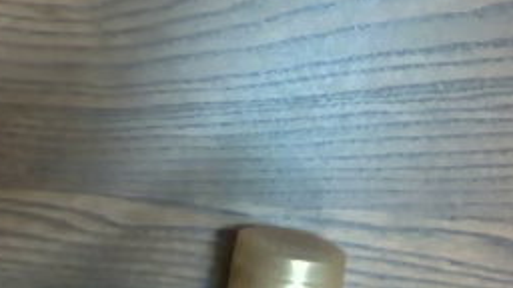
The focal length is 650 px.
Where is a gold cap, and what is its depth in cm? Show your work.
Pixel: (285, 265)
Edge pixels: (231, 264), (342, 284)
Apparent size = √((342 - 231)² + (284 - 264)²) = 113 px
Actual size ≈ 4.6 cm
Distance = focal length × actual size / apparent size = 650 × 4.6 / 113 = 26.5 cm
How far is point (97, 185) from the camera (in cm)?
30.5
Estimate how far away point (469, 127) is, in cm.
31.3
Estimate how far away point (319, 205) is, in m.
0.31
